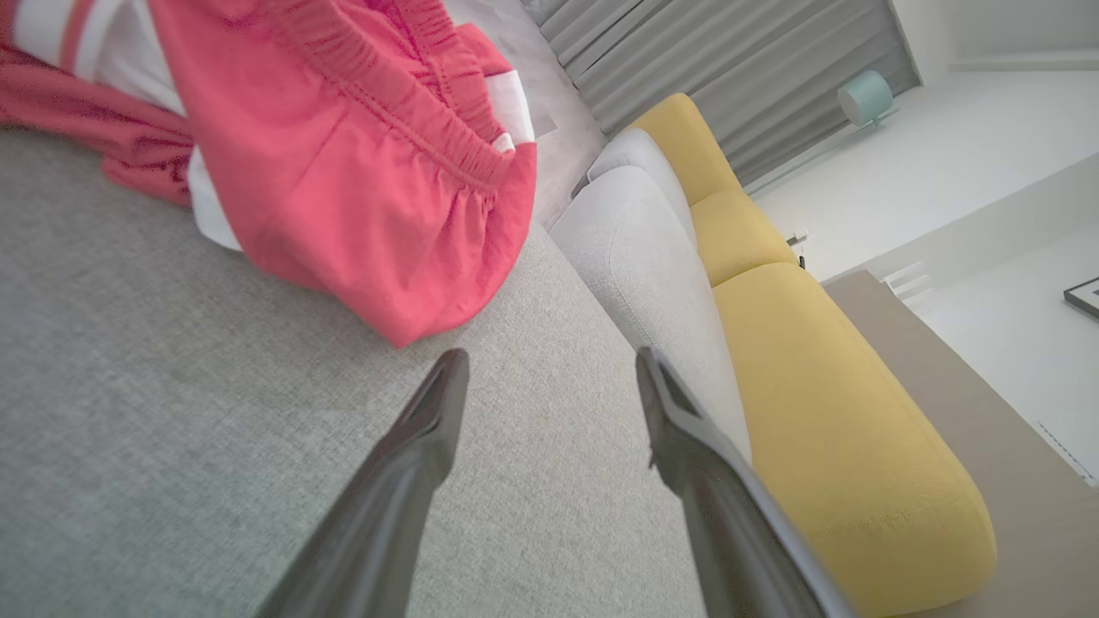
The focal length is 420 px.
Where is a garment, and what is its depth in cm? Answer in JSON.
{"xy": [343, 164], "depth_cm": 12.2}
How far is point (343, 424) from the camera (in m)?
0.145
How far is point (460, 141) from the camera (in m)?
0.146
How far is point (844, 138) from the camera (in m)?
3.001
